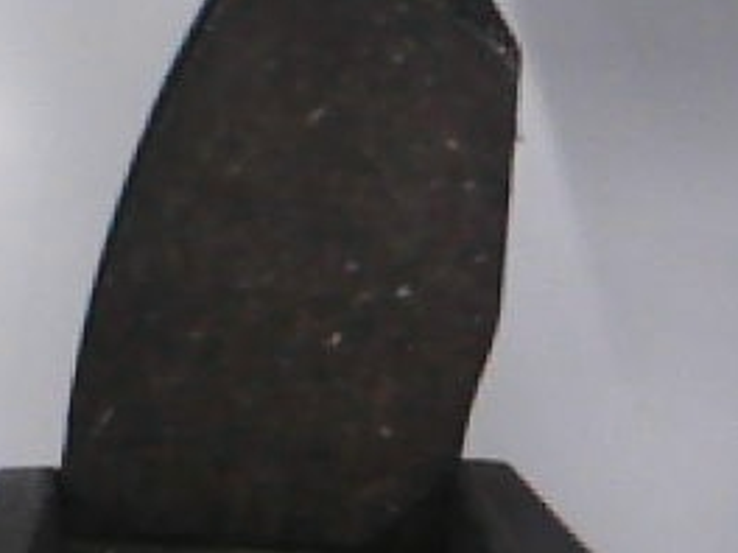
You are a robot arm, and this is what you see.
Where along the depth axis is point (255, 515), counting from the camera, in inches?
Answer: ~4.9 inches
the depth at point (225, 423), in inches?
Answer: ~4.8 inches
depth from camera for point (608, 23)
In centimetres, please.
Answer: ~235.7 centimetres
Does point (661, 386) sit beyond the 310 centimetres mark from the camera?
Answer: no
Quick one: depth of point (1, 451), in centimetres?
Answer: ~150.1 centimetres
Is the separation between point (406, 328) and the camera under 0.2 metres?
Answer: yes
